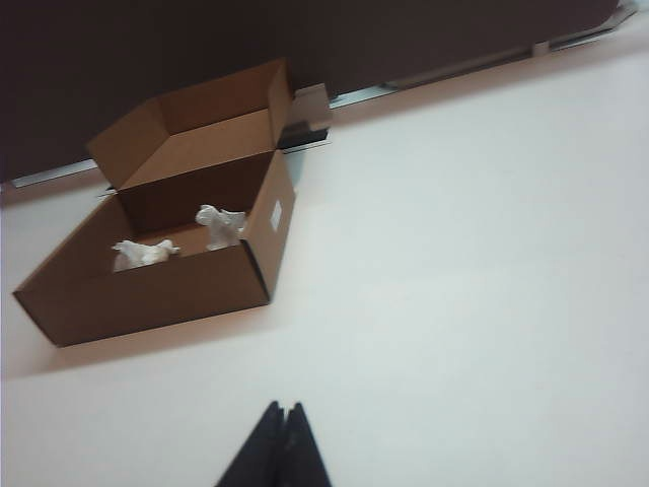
Does the gap between the lens and the box at <152, 298> exceed 170 millimetres? (Y/N) Y.
Please compute the straight-line distance between the box at <152, 298> and point <607, 298>. Roughly is fine. 326 millimetres.
Of point <21, 32> and point <217, 161>, which one is farther from the camera? Point <21, 32>.
i need the depth for point <312, 417>
Roughly is fine. 271 millimetres.
Does point <91, 180> lie beyond 2000 millimetres of the camera? (Y/N) N.
What's the camera depth reading for point <607, 298>? Roughly is fine. 282 millimetres.
Estimate the camera's range to point <303, 156>. Roughly is fine. 627 millimetres.
What depth would a depth sensor at the camera report for point <477, 164>? Roughly is fine. 469 millimetres.
